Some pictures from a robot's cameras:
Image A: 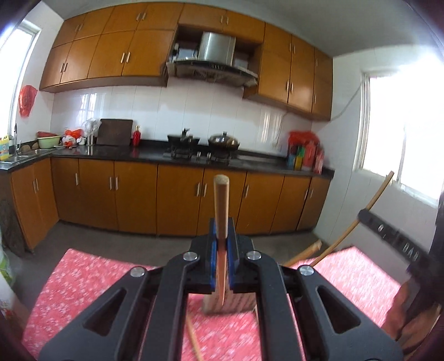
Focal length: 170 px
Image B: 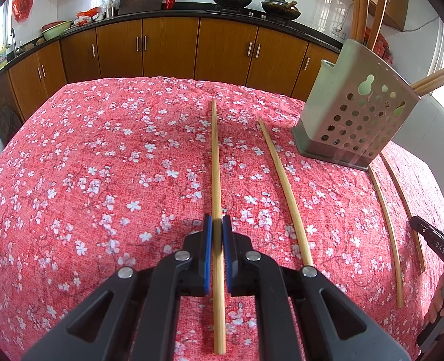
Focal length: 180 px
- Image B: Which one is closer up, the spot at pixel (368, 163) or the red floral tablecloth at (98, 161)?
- the red floral tablecloth at (98, 161)
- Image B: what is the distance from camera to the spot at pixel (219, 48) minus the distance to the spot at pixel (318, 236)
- 0.85 m
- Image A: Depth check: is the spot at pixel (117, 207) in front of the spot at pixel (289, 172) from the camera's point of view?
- yes
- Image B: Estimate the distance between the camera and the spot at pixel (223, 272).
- 0.11 m
